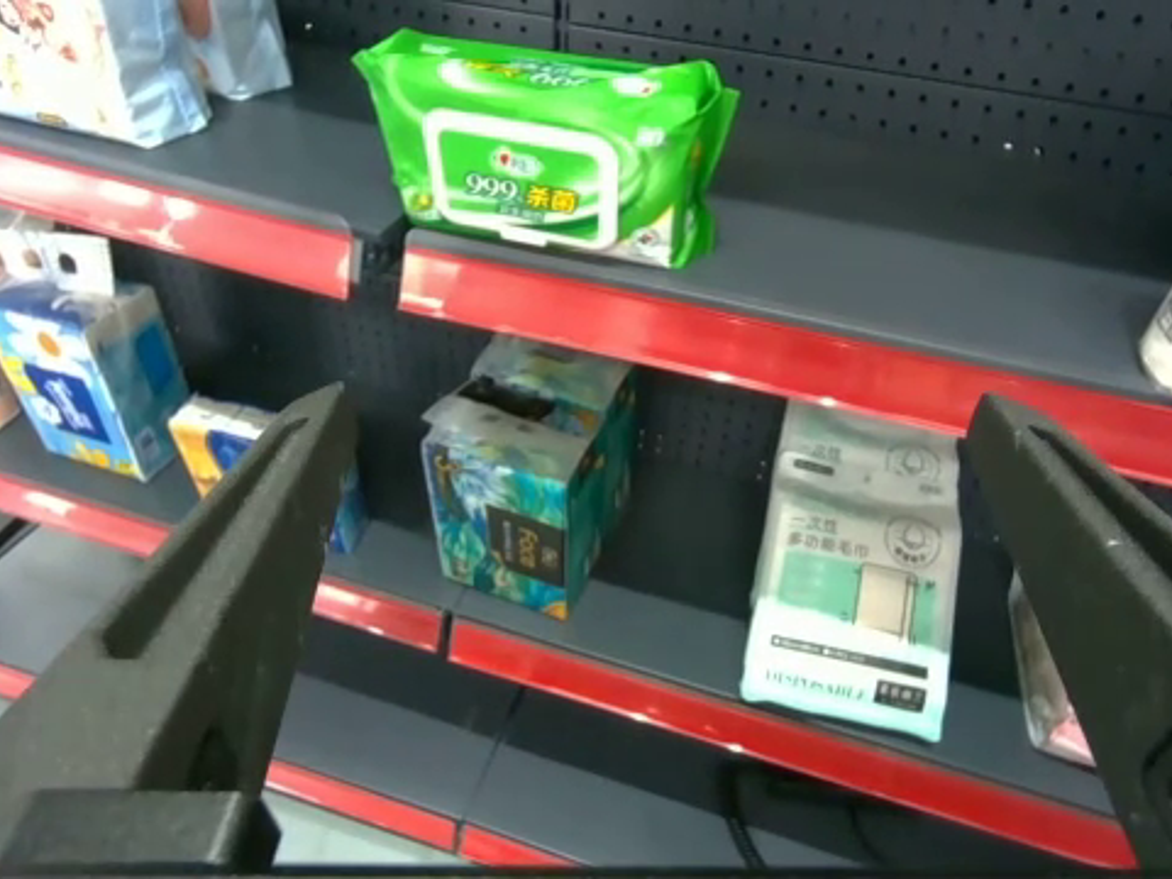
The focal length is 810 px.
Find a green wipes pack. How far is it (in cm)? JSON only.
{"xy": [555, 147], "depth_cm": 42.4}
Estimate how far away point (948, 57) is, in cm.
59.3
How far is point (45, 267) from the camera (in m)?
0.722
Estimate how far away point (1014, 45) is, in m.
0.578
